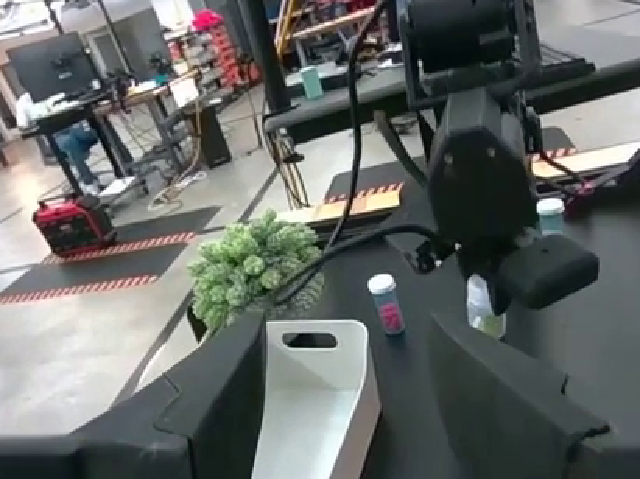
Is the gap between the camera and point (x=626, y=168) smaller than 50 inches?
yes
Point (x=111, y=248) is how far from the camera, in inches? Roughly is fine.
I'd estimate 135 inches.
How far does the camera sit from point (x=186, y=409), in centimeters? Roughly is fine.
Roughly 6 centimeters from the viewpoint.
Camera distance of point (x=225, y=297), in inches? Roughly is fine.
The camera is 20 inches from point (x=225, y=297).
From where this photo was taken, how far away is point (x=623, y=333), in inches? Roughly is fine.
The depth is 18 inches.
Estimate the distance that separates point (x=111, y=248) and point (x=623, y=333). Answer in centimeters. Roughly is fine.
roughly 343 centimeters
